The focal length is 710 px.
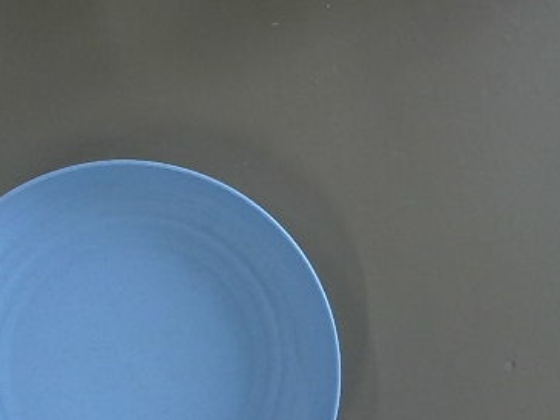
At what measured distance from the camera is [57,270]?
39.6 centimetres

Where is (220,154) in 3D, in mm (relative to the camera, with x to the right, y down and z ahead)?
(-34, -32, 400)

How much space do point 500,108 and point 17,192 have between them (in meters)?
0.268

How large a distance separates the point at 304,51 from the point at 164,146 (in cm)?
9.5

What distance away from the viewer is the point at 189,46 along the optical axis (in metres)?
0.396

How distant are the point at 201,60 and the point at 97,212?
0.333ft

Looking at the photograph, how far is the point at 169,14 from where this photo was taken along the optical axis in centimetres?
39.5

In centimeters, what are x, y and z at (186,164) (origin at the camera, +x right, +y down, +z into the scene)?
(-5.2, -2.5, 40.0)

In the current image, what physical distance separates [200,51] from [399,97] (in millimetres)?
115

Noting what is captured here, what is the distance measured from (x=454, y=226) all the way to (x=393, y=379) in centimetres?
9.4

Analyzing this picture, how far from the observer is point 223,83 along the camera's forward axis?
39.8 centimetres

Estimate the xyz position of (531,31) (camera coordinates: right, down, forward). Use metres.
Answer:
(0.144, -0.103, 0.402)

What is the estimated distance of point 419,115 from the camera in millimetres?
402

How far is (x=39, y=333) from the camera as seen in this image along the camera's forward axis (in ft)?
1.307

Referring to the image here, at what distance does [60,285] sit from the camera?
39.8 centimetres

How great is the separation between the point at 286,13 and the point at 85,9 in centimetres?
11.1

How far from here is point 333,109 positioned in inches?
15.77

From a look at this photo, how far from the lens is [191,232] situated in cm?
39.3
